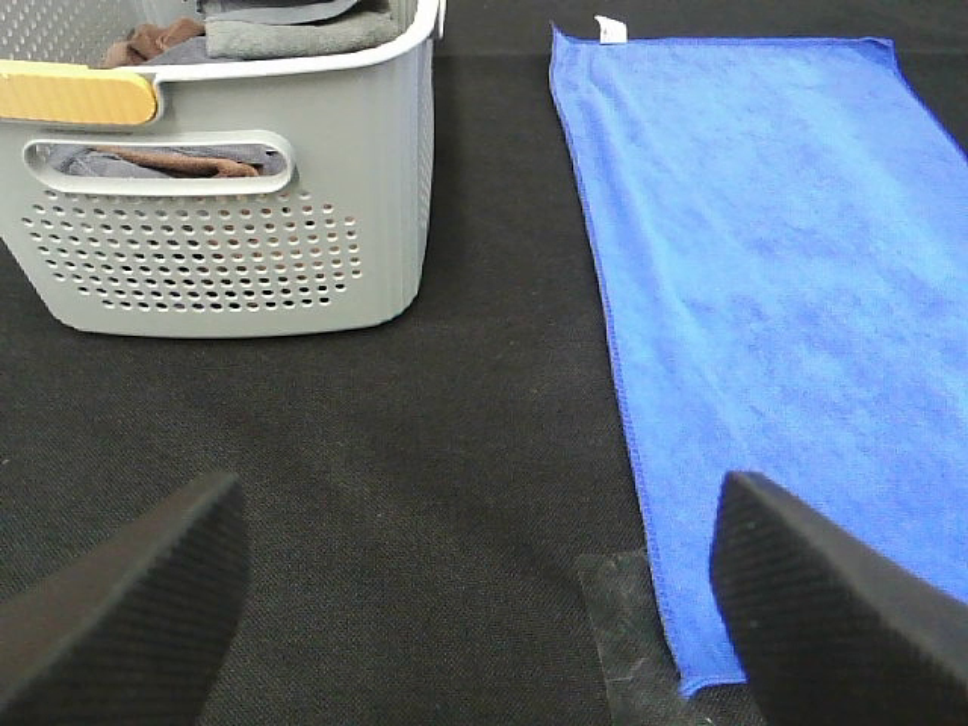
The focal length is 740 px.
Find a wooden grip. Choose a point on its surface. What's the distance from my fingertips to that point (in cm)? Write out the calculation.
Where the fingertips would meet: at (480, 526), depth ≈ 12.1 cm
Wooden grip: at (76, 94), depth ≈ 31.2 cm
Ahead = object depth − fingertip depth = 31.2 − 12.1 = 19.1 cm
Right of the fingertips ≈ -16.8 cm
Down from the fingertips ≈ -12.9 cm
Distance = √(ahead² + right² + down²) = √(19.1² + (-16.8)² + (-12.9)²) = 28.5 cm
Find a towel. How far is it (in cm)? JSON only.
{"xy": [770, 286], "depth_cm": 51.0}
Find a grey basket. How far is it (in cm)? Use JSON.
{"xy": [227, 227], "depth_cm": 39.1}
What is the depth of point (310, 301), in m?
0.444
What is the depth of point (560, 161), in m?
0.601
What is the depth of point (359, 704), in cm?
33.0
